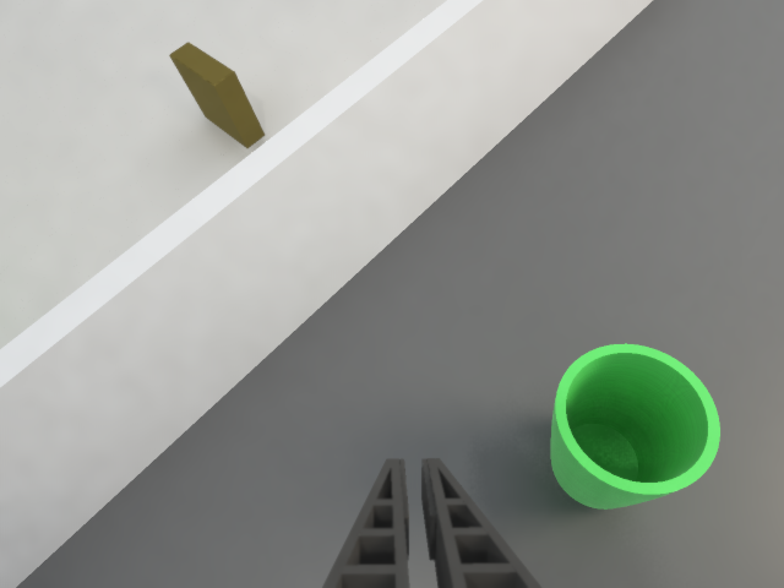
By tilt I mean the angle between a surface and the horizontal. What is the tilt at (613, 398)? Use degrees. 85 deg
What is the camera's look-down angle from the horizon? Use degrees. 59 deg
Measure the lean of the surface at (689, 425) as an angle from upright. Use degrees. 3 deg
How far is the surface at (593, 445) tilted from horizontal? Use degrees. 0 deg
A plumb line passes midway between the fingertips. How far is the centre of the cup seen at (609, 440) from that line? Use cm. 10 centimeters
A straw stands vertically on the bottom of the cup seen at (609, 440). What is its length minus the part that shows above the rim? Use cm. 9 centimeters
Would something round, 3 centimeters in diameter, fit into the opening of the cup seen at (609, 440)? yes
